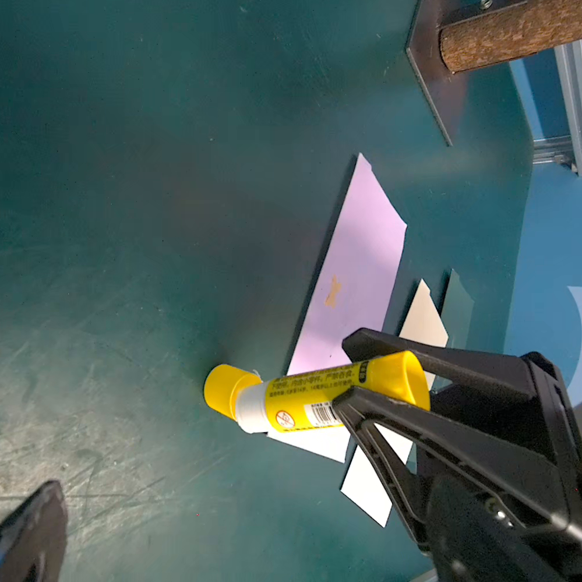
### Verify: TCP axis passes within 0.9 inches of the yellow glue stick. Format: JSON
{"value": false}

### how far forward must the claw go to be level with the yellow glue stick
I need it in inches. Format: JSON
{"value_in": 2.8}

